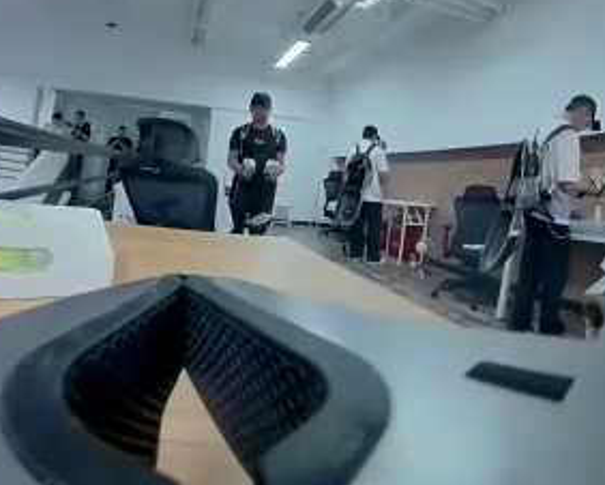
Range to the spot at <419, 13>?
Approximately 362 centimeters.
the camera and the spot at <93, 69> less than 900 centimeters apart? (yes/no)
Yes.
How far does the camera sit from the spot at <192, 112>?
Roughly 512 centimeters.
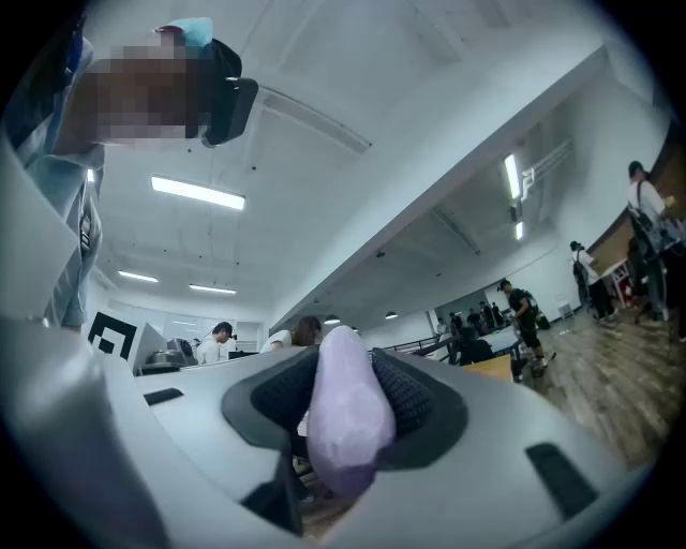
Range to the spot at <476, 149>?
Approximately 77 centimeters.
the camera and the spot at <409, 256> less than 1000 centimeters apart? (yes/no)
Yes.
How far does the camera sit from the spot at <206, 225>?
Roughly 271 centimeters.
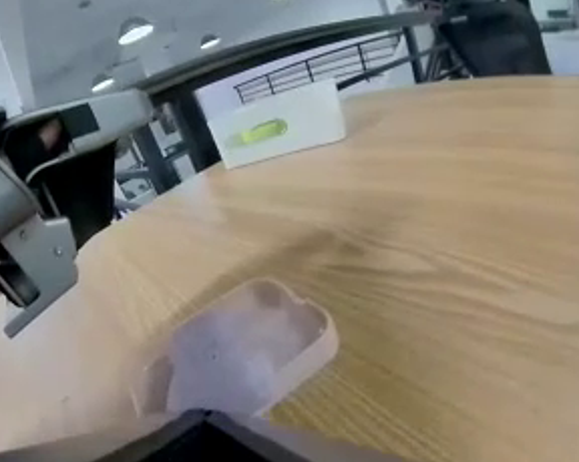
Range to the spot at <139, 15>?
Approximately 474 centimeters.
the camera and the spot at <417, 73> less than 300 centimeters apart? (yes/no)
Yes.
How far does the camera sit from the spot at <37, 21>?
Roughly 304 centimeters.
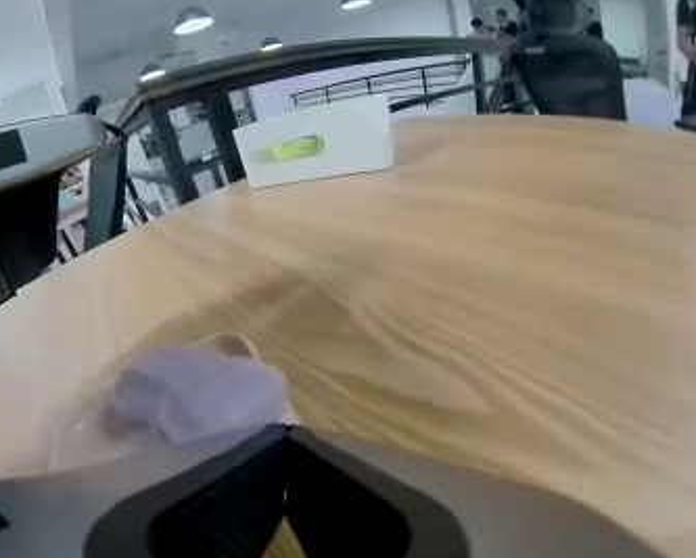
Range to the spot at <310, 391>?
Approximately 15 centimeters.
the camera and the spot at <239, 301> less than 9 centimeters apart? (yes/no)
No.
How far does the camera sit from the spot at <86, 381>?
Roughly 17 centimeters.
